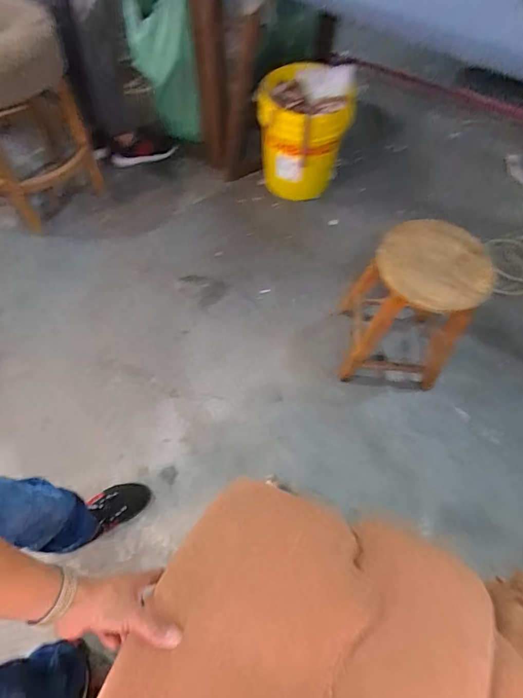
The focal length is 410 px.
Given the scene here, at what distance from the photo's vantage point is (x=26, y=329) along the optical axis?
1485 mm

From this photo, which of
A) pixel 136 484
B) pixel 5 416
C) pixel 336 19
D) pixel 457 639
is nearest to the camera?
pixel 457 639

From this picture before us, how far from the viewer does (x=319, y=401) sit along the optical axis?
1.28 m

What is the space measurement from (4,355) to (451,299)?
4.578ft

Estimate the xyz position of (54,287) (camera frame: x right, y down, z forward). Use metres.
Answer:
(-0.799, -0.237, 1.587)

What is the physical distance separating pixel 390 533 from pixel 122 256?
1.41 metres

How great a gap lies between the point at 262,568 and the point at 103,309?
1.25 meters

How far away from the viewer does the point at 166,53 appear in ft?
4.55

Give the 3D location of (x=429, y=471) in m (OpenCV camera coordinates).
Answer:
(0.475, 0.345, 1.163)

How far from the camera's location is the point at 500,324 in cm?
141.5

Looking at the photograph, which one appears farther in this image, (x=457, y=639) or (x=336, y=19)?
(x=336, y=19)

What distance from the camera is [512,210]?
1.75 meters

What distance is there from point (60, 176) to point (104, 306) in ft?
1.59

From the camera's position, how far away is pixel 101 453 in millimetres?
1212

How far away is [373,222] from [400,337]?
0.46 meters

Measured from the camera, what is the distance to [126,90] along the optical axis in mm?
1658

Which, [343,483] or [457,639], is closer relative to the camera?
[457,639]

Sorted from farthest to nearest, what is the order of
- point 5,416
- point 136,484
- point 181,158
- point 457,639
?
point 181,158, point 5,416, point 136,484, point 457,639

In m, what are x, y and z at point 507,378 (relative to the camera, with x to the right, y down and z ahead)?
(0.807, 0.097, 1.349)

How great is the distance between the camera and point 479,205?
1.79 meters

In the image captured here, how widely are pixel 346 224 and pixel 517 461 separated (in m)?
0.99

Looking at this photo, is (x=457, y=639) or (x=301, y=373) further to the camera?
(x=301, y=373)

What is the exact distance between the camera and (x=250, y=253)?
1598 mm
